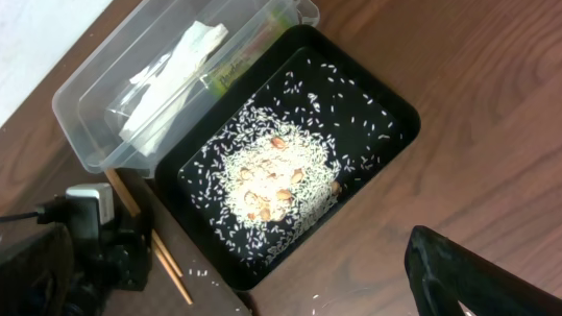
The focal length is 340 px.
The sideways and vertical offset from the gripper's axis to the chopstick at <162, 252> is 9.7 cm to the left and 25.8 cm down.
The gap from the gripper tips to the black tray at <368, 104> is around 33.7 cm.
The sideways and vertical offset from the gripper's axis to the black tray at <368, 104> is 15.1 cm to the right and 6.2 cm down.
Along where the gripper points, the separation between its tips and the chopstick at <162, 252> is 26.4 cm.
